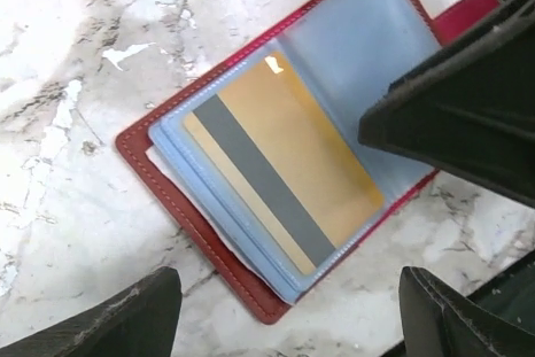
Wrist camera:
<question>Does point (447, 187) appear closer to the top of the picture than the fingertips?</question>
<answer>yes</answer>
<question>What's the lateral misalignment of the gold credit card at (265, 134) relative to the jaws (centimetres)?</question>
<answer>left: 1.4</answer>
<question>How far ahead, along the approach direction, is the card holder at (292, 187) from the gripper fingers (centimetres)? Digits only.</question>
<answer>7.0</answer>
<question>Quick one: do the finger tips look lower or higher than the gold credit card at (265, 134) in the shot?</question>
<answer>lower</answer>
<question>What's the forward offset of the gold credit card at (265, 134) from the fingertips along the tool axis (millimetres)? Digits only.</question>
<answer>84</answer>
